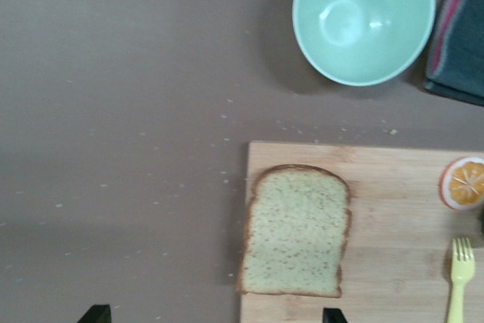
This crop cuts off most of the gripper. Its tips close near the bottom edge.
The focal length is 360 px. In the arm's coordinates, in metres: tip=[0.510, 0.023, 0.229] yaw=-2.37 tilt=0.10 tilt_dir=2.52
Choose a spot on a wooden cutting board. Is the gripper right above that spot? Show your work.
Wooden cutting board: at (394, 299)
Spot straight below the gripper: (227, 194)
Offset right in the picture ≈ 0.190 m
Offset up in the picture ≈ -0.125 m
Picture right, in the arm's axes = (cos(yaw), sin(yaw)) = (cos(-2.37), sin(-2.37)) = (-0.717, -0.697)
Picture up, in the arm's axes = (-sin(yaw), cos(yaw)) = (0.697, -0.717)
Move = offset right × picture right + offset up × picture up = 0.190 × (-0.717, -0.697) + (-0.125) × (0.697, -0.717) = (-0.223, -0.043) m
New position = tip + move = (0.510, 0.023) + (-0.223, -0.043) = (0.287, -0.020) m
Length of the move = √((-0.223)² + (-0.043)²) = 0.227 m
Lined up (within 0.02 m)? 0.227 ≥ 0.02, so no
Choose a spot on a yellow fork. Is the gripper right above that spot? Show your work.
Yellow fork: at (462, 253)
Spot straight below the gripper: (227, 194)
Offset right in the picture ≈ 0.255 m
Offset up in the picture ≈ -0.065 m
Picture right, in the arm's axes = (cos(yaw), sin(yaw)) = (cos(-2.37), sin(-2.37)) = (-0.717, -0.697)
Picture up, in the arm's axes = (-sin(yaw), cos(yaw)) = (0.697, -0.717)
Move = offset right × picture right + offset up × picture up = 0.255 × (-0.717, -0.697) + (-0.065) × (0.697, -0.717) = (-0.228, -0.131) m
New position = tip + move = (0.510, 0.023) + (-0.228, -0.131) = (0.282, -0.108) m
Length of the move = √((-0.228)² + (-0.131)²) = 0.263 m
Lined up (within 0.02 m)? 0.263 ≥ 0.02, so no
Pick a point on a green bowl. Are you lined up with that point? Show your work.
Green bowl: at (363, 14)
Spot straight below the gripper: (227, 194)
Offset right in the picture ≈ 0.131 m
Offset up in the picture ≈ 0.176 m
Picture right, in the arm's axes = (cos(yaw), sin(yaw)) = (cos(-2.37), sin(-2.37)) = (-0.717, -0.697)
Picture up, in the arm's axes = (-sin(yaw), cos(yaw)) = (0.697, -0.717)
Move = offset right × picture right + offset up × picture up = 0.131 × (-0.717, -0.697) + 0.176 × (0.697, -0.717) = (0.029, -0.217) m
New position = tip + move = (0.510, 0.023) + (0.029, -0.217) = (0.539, -0.194) m
Length of the move = √(0.029² + (-0.217)²) = 0.219 m
Lined up (within 0.02 m)? 0.219 ≥ 0.02, so no
